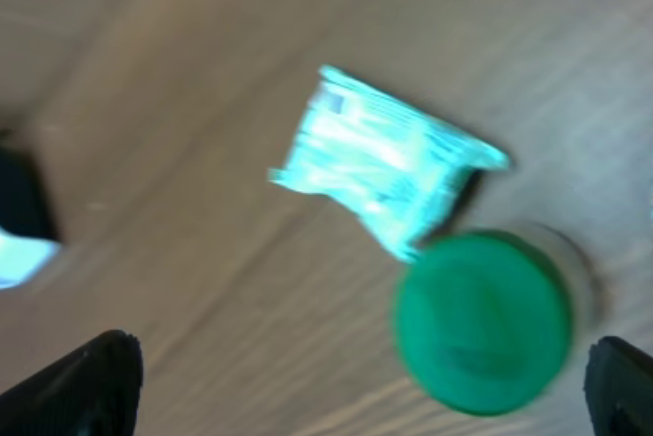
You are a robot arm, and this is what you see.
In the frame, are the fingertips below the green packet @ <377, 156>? yes
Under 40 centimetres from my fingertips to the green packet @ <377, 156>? yes
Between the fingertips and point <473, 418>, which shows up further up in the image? the fingertips
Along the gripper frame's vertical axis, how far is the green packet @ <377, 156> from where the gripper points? 3.8 centimetres down
